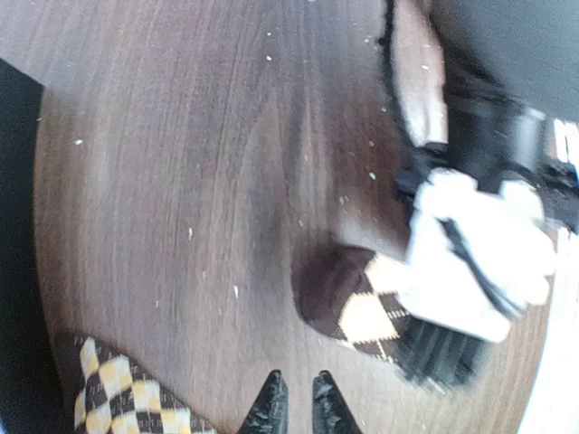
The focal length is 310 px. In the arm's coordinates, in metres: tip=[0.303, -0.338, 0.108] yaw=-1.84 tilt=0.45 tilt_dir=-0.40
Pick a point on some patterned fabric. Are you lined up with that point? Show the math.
Patterned fabric: pixel (346, 300)
Where the gripper would land: (290, 310)
Gap right in the picture ≈ 0.037 m
Gap up in the picture ≈ 0.006 m
Picture right, in the arm's axes = (cos(yaw), sin(yaw)) = (cos(-1.84), sin(-1.84)) = (-0.266, -0.964)
Picture up, in the arm's axes = (-sin(yaw), cos(yaw)) = (0.964, -0.266)
Move = gap right × picture right + gap up × picture up = 0.037 × (-0.266, -0.964) + 0.006 × (0.964, -0.266) = (-0.004, -0.037) m
Target = tip + move = (0.303, -0.338) + (-0.004, -0.037) = (0.299, -0.375) m
Distance to move = √((-0.004)² + (-0.037)²) = 0.037 m
Lined up (within 0.02 m)? 0.037 ≥ 0.02, so no
